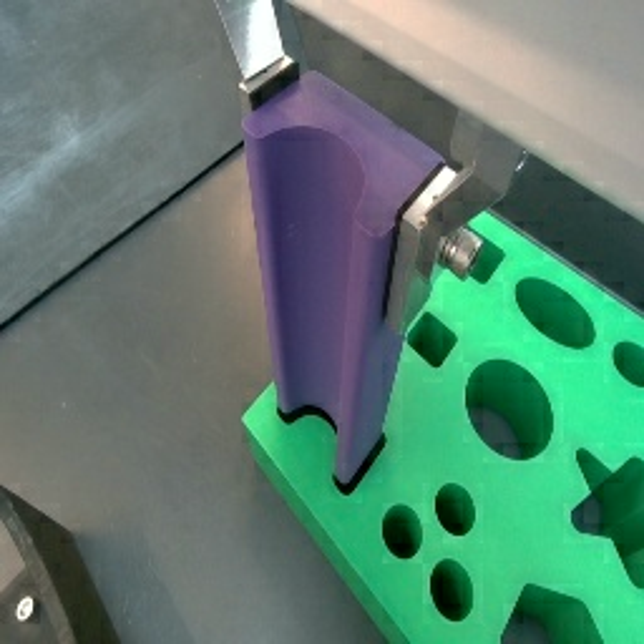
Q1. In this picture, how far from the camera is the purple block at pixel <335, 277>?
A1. I'd estimate 157 millimeters.

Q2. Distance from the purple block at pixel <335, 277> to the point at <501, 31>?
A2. Somewhere around 96 millimeters.

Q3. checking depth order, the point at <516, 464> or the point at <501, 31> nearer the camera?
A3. The point at <501, 31>.

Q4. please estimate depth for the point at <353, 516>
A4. 215 millimeters, roughly.

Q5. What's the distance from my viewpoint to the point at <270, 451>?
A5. About 234 millimeters.

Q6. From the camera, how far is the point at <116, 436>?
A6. Somewhere near 295 millimeters.

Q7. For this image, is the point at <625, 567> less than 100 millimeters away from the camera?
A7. no

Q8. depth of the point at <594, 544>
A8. Its depth is about 204 millimeters.

